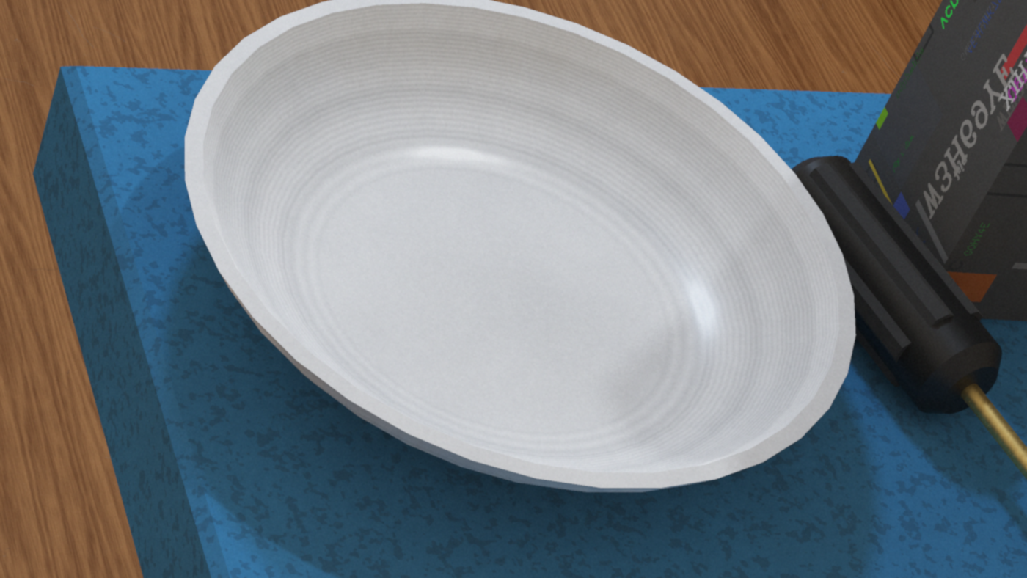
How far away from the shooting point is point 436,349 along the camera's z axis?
41.4cm

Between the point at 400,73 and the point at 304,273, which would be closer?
the point at 304,273

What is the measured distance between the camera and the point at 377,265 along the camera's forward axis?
0.424 meters

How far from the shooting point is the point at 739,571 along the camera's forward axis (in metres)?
0.405

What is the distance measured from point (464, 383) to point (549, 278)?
34 mm

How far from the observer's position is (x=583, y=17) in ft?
5.558

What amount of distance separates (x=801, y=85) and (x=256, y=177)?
1.326 m

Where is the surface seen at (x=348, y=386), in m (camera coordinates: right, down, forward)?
(-0.025, 0.015, 0.375)

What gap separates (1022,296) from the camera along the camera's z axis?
0.469 metres

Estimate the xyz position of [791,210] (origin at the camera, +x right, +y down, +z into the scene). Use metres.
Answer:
(0.049, -0.014, 0.443)

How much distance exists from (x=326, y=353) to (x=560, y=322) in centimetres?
4.7

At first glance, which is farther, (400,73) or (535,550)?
(400,73)

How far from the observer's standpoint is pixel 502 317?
42.4 centimetres

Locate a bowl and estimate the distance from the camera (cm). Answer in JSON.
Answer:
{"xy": [519, 243], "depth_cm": 43.9}

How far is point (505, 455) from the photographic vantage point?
37.5cm

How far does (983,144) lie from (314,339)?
128mm

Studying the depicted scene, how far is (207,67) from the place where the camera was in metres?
1.531
